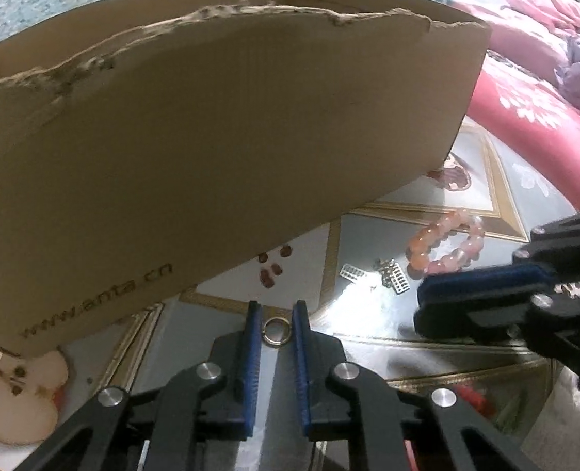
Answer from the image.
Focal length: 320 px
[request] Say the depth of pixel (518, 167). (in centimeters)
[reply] ~21.6 cm
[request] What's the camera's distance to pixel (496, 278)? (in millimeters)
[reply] ~99 mm
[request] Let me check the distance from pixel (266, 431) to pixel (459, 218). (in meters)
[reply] ~0.155 m
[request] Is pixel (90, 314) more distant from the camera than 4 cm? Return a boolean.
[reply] true
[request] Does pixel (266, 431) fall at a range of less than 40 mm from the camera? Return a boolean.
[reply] false
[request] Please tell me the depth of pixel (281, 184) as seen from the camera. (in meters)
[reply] ~0.124 m
